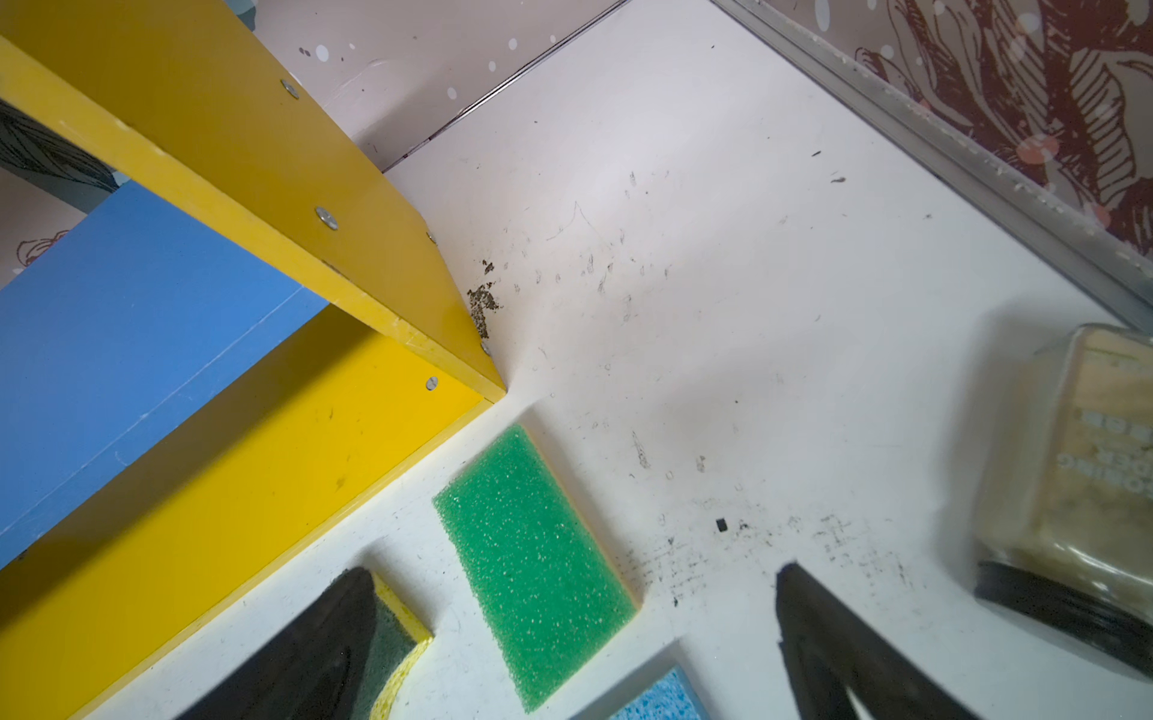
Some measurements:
**Along the horizontal axis of the image, is the blue board at 146,311 left or right of the green sponge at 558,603? Format: JSON**
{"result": "left"}

**Is the green sponge narrow enough for the fingers, given they open to 3 cm? Format: JSON**
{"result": false}

**To reach the blue board at 146,311, which vertical direction in the picture must the green sponge travel? Format: JSON**
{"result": "up"}

